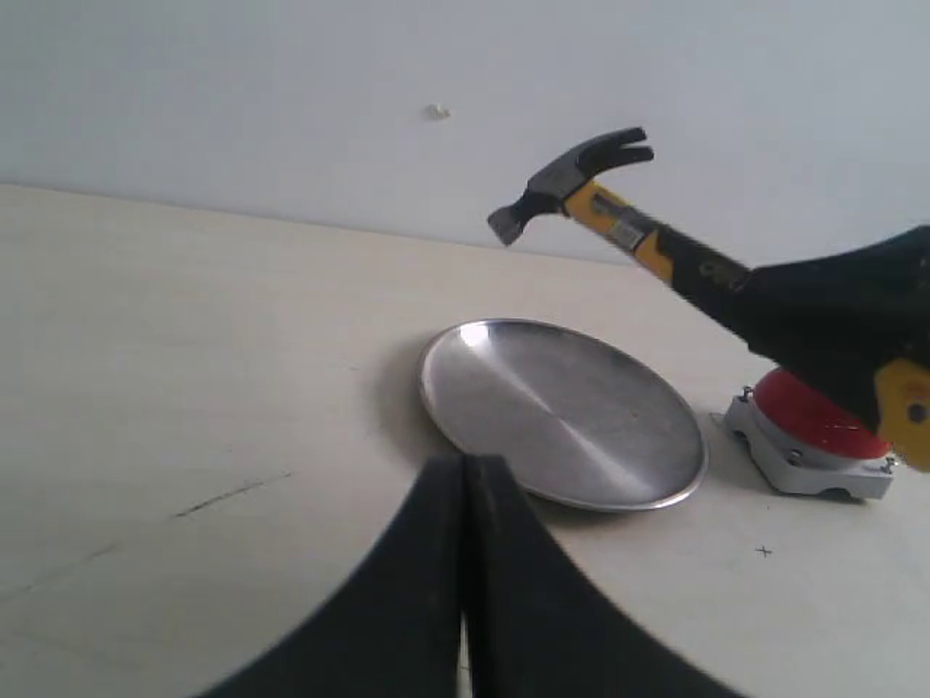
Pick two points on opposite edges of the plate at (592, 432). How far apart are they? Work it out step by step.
Real size ~ 19.8 cm
Edge pixels: (427, 346), (698, 482)
Apparent size = sqrt((698 - 427)**2 + (482 - 346)**2) = 303 px
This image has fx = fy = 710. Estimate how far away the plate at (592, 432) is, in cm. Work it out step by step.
Depth = focal length * real size / apparent size = 710 * 19.8 / 303 = 46.4 cm
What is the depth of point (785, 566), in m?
0.42
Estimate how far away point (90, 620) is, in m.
0.30
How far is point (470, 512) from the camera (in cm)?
9.6
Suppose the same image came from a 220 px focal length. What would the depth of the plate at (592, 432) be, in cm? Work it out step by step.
Depth = focal length * real size / apparent size = 220 * 19.8 / 303 = 14.4 cm
